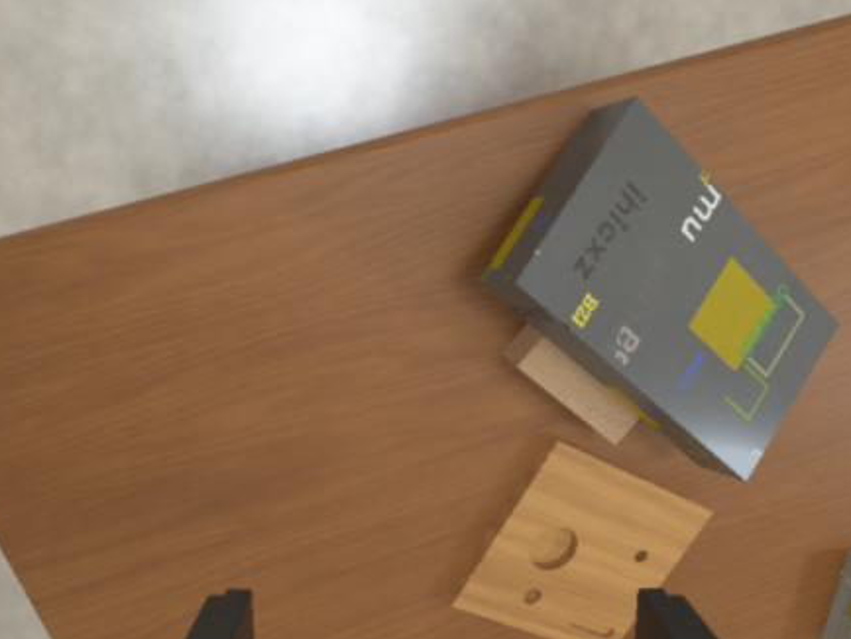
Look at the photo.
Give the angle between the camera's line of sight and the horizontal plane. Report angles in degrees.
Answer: 67°
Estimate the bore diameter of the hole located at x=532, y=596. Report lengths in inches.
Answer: 0.4 inches
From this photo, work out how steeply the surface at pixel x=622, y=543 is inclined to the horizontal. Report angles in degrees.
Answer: 0°
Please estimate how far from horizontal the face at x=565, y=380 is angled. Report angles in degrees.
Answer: 0°
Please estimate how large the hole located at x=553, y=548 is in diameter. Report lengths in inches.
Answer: 1.1 inches
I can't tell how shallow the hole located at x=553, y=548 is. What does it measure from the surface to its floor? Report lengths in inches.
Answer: 0.3 inches
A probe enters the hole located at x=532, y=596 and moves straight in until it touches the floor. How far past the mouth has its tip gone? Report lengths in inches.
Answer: 0.2 inches
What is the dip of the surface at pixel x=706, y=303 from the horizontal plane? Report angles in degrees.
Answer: 15°
